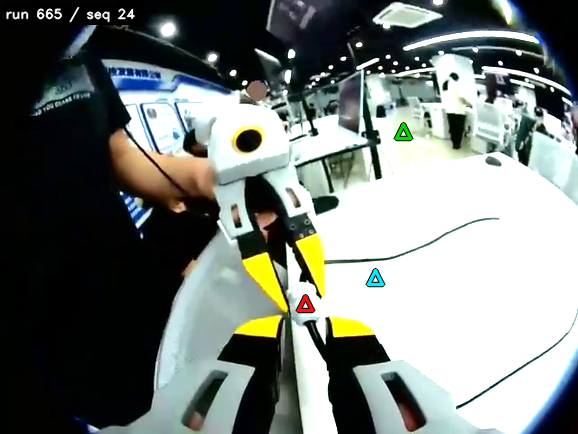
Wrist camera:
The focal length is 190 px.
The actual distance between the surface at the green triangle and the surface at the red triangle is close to 518.1 cm.
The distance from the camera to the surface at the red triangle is 11.3 cm.
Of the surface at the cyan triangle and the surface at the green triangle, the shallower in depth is the surface at the cyan triangle.
